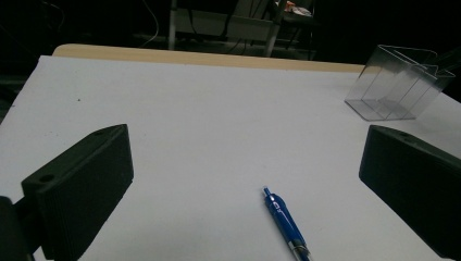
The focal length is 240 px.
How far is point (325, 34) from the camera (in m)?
1.344
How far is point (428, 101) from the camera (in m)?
0.386
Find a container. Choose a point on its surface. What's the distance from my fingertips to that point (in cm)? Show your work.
Where the fingertips would meet: pixel (251, 134), depth ~ 11.2 cm
Container: pixel (397, 88), depth ~ 34.6 cm
Forward = object depth - fingertip depth = 34.6 - 11.2 = 23.4 cm
Right of the fingertips ~ 23.7 cm
Down from the fingertips ~ -6.4 cm
Total distance = sqrt(forward**2 + right**2 + down**2) = sqrt(23.4**2 + 23.7**2 + (-6.4)**2) = 33.9 cm
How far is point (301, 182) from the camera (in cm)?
24.8
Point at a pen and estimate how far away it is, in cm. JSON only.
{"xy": [285, 221], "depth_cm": 20.1}
